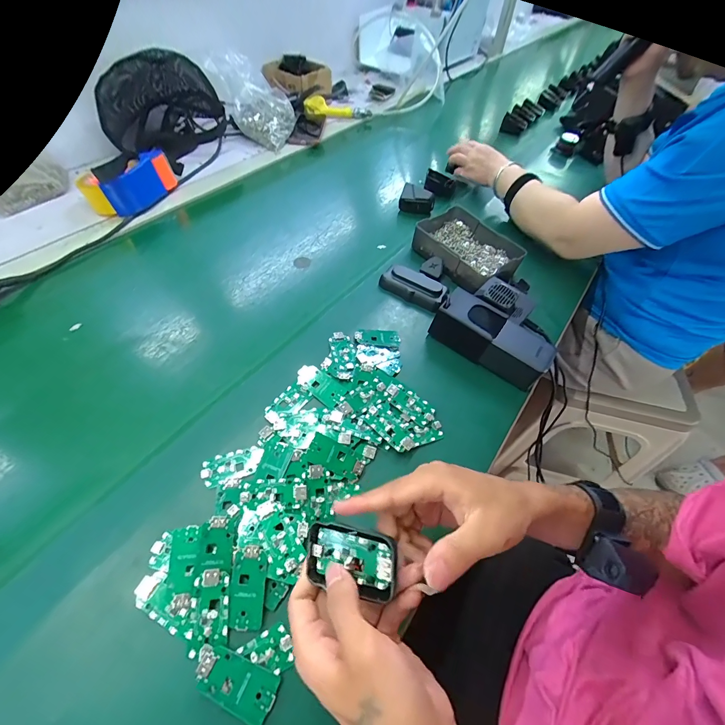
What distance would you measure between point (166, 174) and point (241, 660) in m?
0.769

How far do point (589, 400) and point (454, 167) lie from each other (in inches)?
23.35

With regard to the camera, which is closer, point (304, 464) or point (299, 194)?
point (304, 464)

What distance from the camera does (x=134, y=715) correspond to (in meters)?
0.326

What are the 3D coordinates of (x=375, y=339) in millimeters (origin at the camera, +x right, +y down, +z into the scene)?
(19, -33, 484)

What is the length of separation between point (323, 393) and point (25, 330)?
0.548m

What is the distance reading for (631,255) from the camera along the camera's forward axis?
22.73 inches

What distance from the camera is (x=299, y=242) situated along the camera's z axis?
0.626 meters

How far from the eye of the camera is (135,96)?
2.416 feet

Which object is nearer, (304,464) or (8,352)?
(304,464)

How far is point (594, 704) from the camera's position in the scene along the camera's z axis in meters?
0.302

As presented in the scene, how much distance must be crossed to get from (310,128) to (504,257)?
74.8cm

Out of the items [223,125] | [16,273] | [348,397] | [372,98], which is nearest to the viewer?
[348,397]

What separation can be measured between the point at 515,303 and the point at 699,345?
412 mm

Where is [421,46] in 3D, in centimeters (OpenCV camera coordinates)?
(17.9, -95.5, 104.3)

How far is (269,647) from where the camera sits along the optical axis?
29.0cm

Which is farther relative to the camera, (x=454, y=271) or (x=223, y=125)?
(x=223, y=125)

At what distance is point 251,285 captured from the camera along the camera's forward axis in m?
0.558

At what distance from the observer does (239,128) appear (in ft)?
2.786

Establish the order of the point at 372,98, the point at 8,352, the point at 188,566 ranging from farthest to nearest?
the point at 372,98 → the point at 8,352 → the point at 188,566

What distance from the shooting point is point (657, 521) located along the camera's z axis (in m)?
0.317

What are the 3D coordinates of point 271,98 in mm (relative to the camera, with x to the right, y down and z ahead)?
(-220, -638, 834)

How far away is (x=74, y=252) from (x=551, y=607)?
86.5cm
